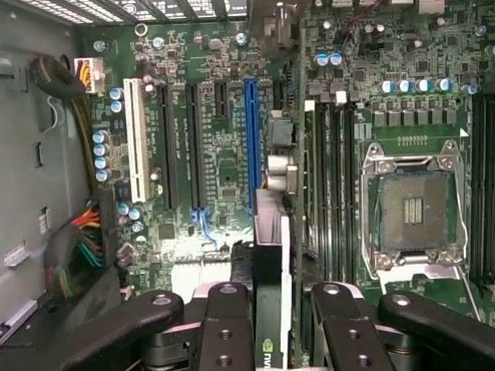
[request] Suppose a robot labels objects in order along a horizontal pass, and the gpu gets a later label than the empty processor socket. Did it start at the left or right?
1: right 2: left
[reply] 1
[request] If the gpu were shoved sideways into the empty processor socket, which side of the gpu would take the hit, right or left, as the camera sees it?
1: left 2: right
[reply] 2
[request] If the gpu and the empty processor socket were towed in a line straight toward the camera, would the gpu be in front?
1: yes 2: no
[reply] 1
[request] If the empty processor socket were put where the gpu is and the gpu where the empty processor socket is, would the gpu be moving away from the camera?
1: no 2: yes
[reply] 2
